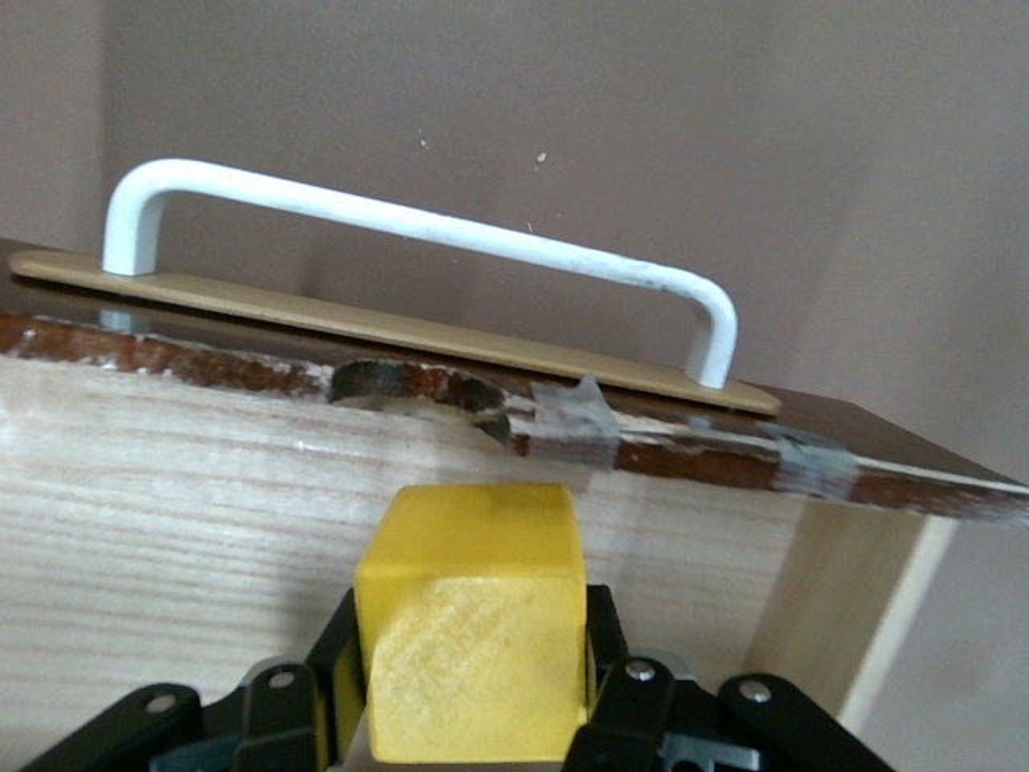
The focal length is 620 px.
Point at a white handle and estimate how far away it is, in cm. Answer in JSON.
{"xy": [145, 188], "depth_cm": 14.3}
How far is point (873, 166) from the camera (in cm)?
31.3
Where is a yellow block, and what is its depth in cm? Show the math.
Pixel: (470, 586)
Edges: (359, 623), (584, 623)
Apparent size = 584 - 359 = 225 px
Physical size ~ 4.9 cm
Distance = focal length * physical size / apparent size = 620 * 4.9 / 225 = 13.5 cm
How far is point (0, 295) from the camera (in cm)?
12.4
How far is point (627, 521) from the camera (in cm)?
22.3
